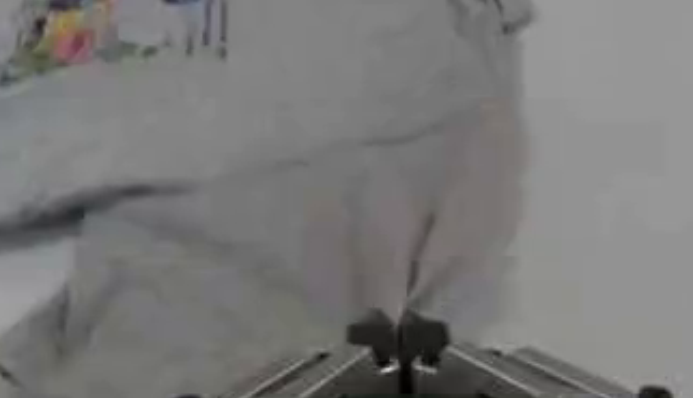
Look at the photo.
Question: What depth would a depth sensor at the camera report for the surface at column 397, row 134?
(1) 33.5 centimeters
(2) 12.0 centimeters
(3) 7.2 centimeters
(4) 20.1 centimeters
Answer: (1)

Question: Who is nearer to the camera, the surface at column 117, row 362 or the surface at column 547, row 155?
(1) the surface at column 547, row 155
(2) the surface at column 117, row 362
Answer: (2)

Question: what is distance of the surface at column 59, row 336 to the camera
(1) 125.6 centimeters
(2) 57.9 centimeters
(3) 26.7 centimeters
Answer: (3)

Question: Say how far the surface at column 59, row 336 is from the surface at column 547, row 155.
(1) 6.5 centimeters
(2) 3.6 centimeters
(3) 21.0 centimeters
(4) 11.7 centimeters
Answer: (3)

